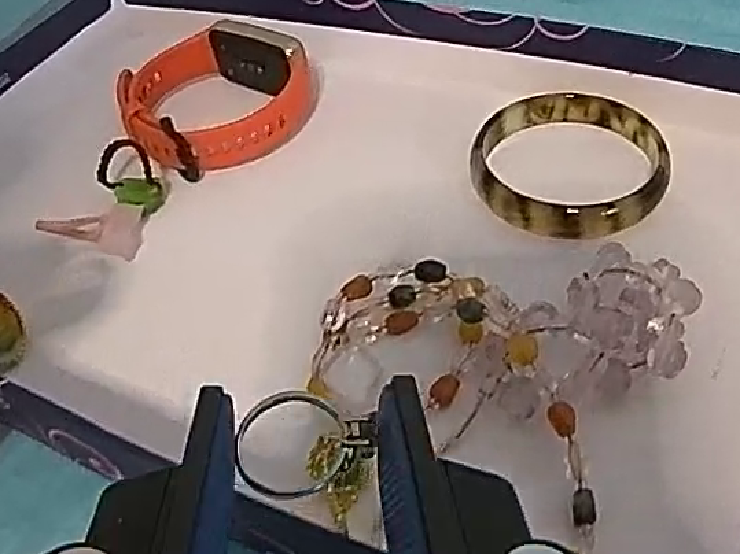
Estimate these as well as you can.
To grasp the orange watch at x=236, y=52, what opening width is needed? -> 65 millimeters
